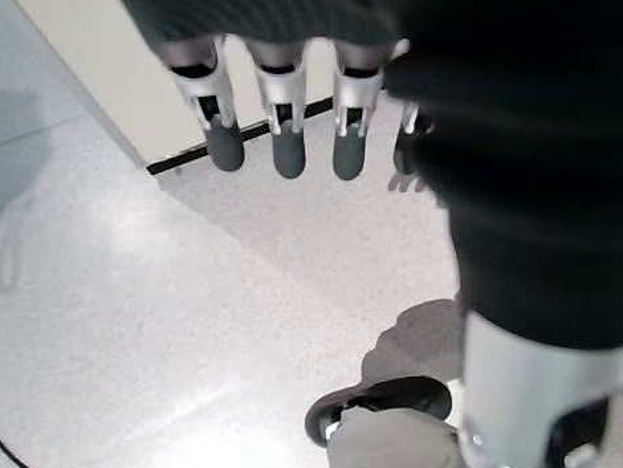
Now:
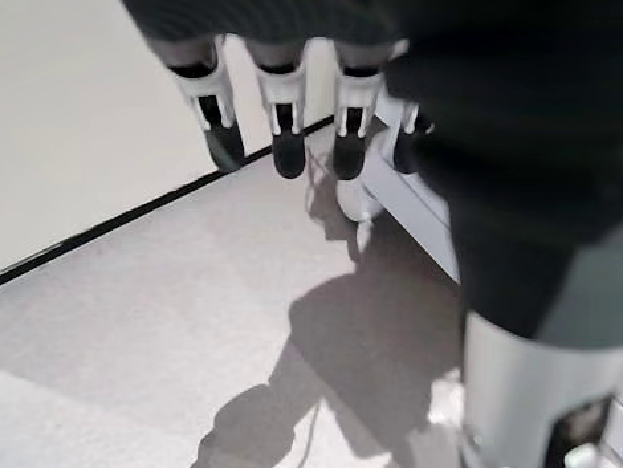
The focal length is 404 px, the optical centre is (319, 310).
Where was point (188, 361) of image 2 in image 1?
[374, 253]
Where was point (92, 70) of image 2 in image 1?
out of view
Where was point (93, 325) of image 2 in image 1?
[293, 201]
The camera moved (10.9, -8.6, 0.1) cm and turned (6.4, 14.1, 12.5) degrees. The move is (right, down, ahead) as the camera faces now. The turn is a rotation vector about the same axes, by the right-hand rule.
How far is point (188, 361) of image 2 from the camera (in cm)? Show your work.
Same point in image 1: (374, 253)
Lens distortion: small
Without the rotation = (374, 253) rotated by (-6.4, -14.1, -12.5) degrees = (266, 299)
Shift in x = 266 − 188 = 78 px
Pixels from centre = 266 − 319 = -53 px
Depth = (focal length × move right − pixels from centre × move ahead) ÷ shift = (404 × 10.9 − (-53) × 0.1) ÷ 78 = (4403.6 − (-5.3)) ÷ 78 = 4408.9 ÷ 78 = 56.5 cm
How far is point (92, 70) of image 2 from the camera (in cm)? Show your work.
Same point in image 1: out of view, so can't triangulate
Estimated depth ≈ 40.6 cm
